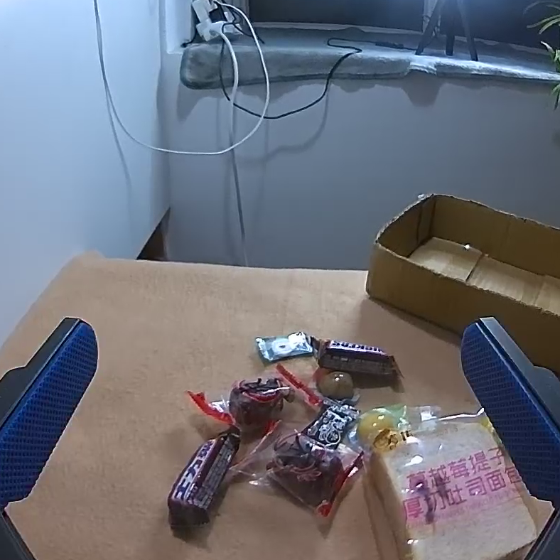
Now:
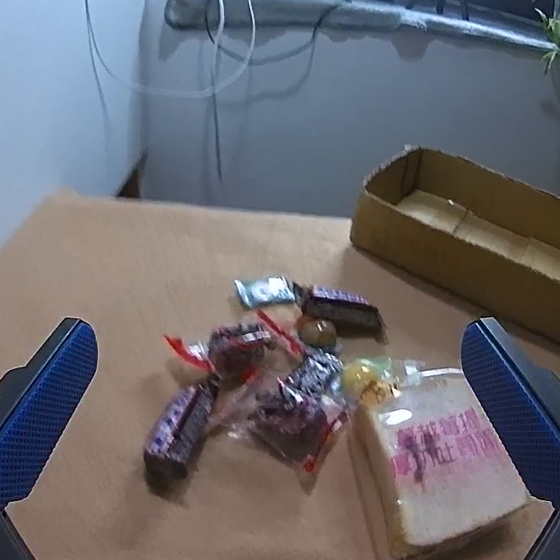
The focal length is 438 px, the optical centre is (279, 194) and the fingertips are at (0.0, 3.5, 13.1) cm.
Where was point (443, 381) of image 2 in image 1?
[454, 426]
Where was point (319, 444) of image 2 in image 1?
[334, 490]
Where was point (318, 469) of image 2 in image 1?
[333, 513]
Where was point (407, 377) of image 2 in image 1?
[422, 423]
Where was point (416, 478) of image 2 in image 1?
[427, 519]
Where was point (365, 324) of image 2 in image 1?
[381, 374]
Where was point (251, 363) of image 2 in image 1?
[270, 415]
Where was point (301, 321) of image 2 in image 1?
[319, 373]
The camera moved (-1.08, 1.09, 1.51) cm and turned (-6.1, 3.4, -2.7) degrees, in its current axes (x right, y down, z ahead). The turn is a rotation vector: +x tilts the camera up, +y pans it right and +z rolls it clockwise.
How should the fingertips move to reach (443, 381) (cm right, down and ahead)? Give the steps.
In image 1: (454, 426)
Lens distortion: too large to triangulate
Depth by eye: about 24.4 cm
Right of the camera: about 10.3 cm
Down from the camera: about 11.8 cm
Offset = (right, down, depth) - fingertips = (10.3, 11.8, 24.4) - (0.0, 3.5, 13.1) = (10.3, 8.3, 11.3) cm
Between the fingers? no
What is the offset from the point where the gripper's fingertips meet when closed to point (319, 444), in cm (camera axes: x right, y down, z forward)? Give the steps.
In image 1: (334, 490)
Lens distortion: too large to triangulate
Depth by eye: about 22.4 cm
Right of the camera: about 2.3 cm
Down from the camera: about 14.6 cm
Offset = (right, down, depth) - fingertips = (2.3, 14.6, 22.4) - (0.0, 3.5, 13.1) = (2.3, 11.1, 9.3) cm
Between the fingers? no
